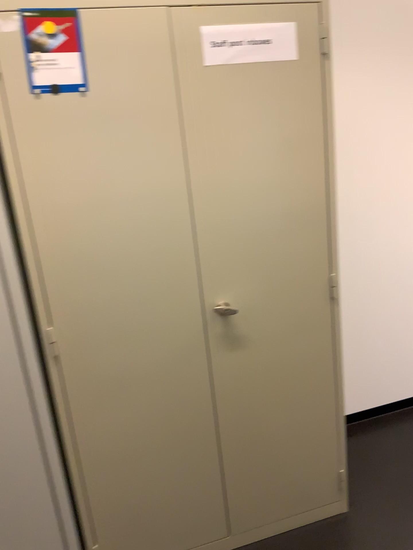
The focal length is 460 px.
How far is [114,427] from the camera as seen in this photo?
150cm

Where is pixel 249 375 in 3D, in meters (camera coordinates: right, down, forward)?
(0.15, 0.37, 1.60)

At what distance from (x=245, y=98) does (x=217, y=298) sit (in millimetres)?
629

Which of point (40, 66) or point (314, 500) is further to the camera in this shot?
point (314, 500)

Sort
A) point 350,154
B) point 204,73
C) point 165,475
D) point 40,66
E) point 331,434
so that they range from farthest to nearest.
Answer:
point 350,154, point 331,434, point 165,475, point 204,73, point 40,66

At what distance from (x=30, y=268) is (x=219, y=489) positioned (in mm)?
1039

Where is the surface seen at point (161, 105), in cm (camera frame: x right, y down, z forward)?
(-13, -47, 133)

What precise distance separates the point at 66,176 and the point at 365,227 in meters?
1.46

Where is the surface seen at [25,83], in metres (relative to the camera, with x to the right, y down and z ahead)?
(-0.48, -0.49, 1.22)

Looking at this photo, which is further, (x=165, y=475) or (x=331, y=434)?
(x=331, y=434)

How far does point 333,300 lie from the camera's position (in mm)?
1634

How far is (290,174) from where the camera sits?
149 cm

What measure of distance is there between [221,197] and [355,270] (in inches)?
42.3

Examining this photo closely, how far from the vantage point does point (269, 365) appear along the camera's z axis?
162 cm

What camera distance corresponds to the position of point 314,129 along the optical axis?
1.47 meters

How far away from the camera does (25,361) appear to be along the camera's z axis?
1358 mm

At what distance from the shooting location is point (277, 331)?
1.60m

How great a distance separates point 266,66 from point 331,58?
2.38 feet

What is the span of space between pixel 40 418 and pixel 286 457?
0.90 metres

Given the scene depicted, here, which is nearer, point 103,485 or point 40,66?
point 40,66

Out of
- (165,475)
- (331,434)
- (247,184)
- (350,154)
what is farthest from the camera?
(350,154)

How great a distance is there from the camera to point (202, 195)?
1421 mm

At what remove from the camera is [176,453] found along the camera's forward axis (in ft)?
5.21
